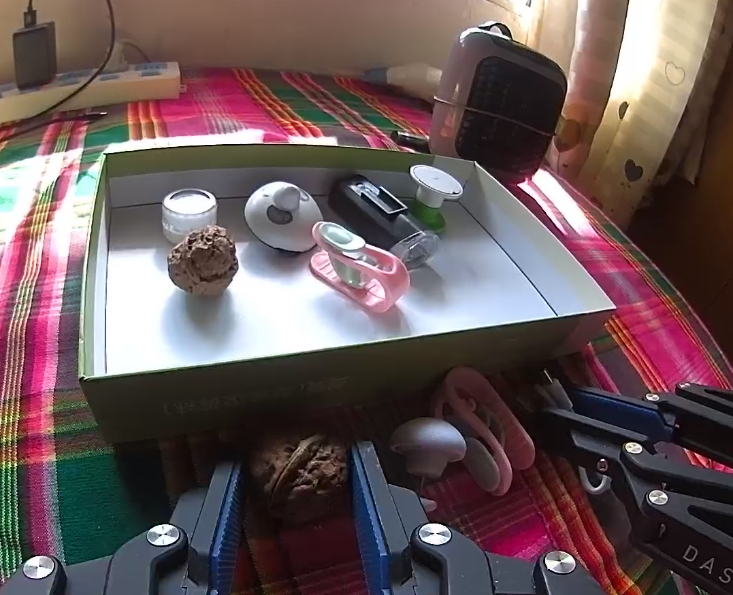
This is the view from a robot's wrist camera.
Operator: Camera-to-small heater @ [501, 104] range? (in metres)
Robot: about 0.315 metres
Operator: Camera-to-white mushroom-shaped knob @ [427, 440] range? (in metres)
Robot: about 0.125 metres
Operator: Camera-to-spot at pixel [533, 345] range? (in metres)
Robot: about 0.179 metres
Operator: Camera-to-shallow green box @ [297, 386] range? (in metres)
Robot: about 0.126 metres
